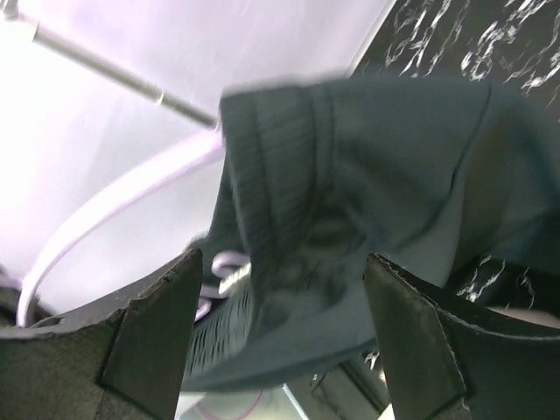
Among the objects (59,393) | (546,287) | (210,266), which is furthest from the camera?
(546,287)

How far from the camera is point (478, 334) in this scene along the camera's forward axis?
62 mm

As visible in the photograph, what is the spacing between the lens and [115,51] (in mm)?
531

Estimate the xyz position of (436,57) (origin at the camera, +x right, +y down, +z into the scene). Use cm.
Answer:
(27.6, -28.2, 61.3)

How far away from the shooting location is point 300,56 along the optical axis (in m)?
0.71

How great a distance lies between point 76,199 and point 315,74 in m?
0.55

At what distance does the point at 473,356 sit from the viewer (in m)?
0.06

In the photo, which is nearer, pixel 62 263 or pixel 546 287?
pixel 546 287

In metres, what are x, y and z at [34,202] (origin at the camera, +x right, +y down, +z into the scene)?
(-0.428, -0.019, 0.582)

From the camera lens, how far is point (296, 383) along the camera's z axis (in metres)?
0.66

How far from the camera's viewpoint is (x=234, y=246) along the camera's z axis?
8.01 inches

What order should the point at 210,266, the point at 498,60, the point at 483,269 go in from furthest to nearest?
the point at 498,60 > the point at 483,269 > the point at 210,266

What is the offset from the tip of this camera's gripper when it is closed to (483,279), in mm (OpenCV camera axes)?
(289, 75, 339)

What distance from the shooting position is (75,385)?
0.06 meters

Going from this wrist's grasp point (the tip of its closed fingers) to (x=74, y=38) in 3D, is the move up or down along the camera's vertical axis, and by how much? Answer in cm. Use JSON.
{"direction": "up", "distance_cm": 27.5}

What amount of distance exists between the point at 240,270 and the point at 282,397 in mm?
570

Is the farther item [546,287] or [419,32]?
[419,32]

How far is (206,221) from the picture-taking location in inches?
31.99

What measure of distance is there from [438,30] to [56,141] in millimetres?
693

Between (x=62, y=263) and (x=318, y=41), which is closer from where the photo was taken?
(x=62, y=263)

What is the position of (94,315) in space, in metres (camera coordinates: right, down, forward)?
(-0.044, 0.024, 0.080)

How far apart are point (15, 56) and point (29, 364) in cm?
59.4

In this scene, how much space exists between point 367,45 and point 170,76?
16.43 inches

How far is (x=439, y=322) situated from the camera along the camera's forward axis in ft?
0.25

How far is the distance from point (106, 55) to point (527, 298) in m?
0.70

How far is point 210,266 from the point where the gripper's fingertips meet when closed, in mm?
74

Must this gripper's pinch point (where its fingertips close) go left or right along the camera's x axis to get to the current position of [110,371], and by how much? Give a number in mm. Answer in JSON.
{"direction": "left", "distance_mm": 36}
